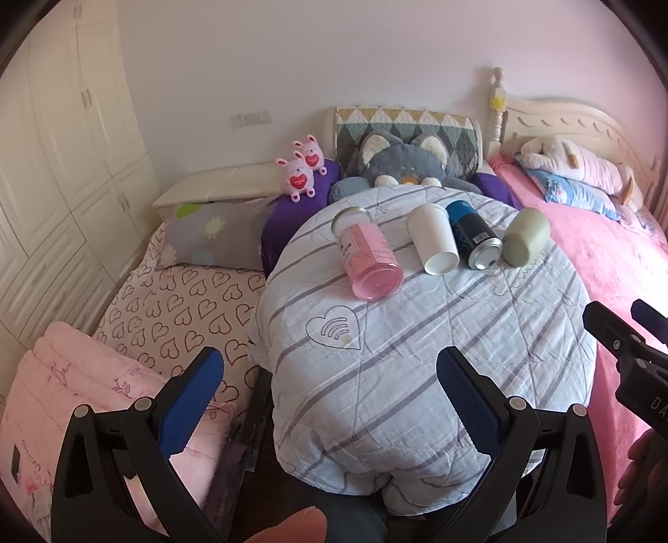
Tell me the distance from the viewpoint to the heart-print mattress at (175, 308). Somewhere near 91.2 cm.
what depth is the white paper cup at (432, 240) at Depth: 33.3 cm.
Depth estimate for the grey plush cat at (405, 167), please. The grey plush cat at (405, 167) sits about 92.3 cm away.
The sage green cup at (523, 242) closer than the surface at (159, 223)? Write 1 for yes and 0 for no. 1
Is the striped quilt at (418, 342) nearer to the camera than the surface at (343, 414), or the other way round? The surface at (343, 414) is closer to the camera.
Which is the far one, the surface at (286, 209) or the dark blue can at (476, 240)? The surface at (286, 209), I'd say.
